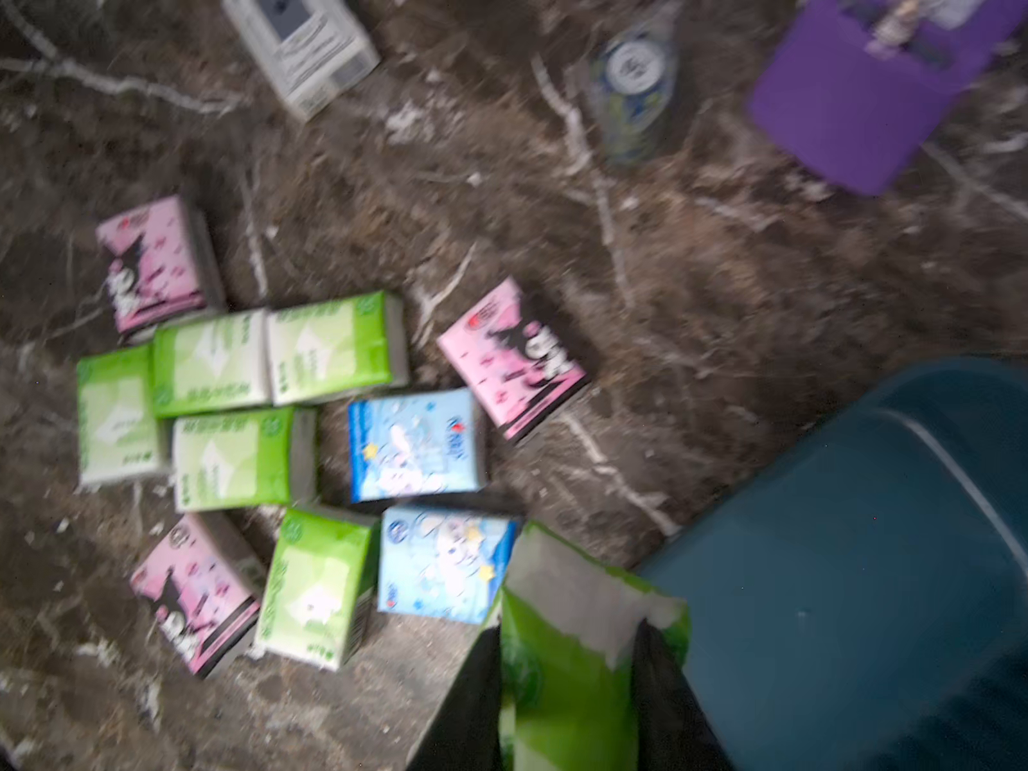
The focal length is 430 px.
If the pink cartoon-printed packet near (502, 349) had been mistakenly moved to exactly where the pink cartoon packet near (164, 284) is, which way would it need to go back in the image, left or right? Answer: Right
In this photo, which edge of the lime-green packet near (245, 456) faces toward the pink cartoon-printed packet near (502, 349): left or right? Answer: Right
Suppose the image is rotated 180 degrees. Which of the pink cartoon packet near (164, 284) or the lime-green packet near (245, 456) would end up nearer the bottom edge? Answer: The pink cartoon packet
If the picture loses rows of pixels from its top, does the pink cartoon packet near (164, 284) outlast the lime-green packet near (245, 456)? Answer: No
